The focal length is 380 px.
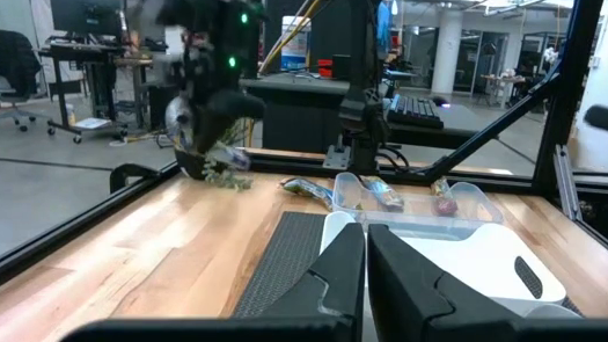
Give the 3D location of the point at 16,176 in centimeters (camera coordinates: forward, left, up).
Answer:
(289.1, 210.5, -4.4)

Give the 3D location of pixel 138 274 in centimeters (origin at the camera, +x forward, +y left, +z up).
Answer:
(45.3, 19.4, -12.2)

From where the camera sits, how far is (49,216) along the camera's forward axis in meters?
2.342

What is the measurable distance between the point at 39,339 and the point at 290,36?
46.38 inches

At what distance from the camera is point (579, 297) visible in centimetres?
44.1

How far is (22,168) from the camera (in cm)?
303.8

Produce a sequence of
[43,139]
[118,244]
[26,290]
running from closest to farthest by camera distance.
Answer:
[26,290] → [118,244] → [43,139]

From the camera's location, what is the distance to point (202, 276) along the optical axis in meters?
0.450

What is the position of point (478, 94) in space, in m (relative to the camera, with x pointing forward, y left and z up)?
(4.403, -2.126, 0.929)

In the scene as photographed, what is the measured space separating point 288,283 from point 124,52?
4.033 metres

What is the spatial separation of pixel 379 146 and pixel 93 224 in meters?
0.531

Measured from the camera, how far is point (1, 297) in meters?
0.413

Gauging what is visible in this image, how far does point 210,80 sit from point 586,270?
1.901 feet

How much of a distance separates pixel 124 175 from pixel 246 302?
1.414ft

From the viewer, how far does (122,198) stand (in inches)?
25.03

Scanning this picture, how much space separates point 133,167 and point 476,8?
15.053ft

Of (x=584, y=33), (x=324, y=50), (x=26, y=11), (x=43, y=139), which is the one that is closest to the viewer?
(x=584, y=33)

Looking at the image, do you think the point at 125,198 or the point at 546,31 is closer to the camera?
the point at 125,198

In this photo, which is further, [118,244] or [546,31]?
[546,31]

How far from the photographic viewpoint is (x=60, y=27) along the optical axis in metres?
3.366

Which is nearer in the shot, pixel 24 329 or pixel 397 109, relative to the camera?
pixel 24 329

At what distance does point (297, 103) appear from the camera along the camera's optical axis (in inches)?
42.81

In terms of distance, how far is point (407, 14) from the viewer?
4.325m
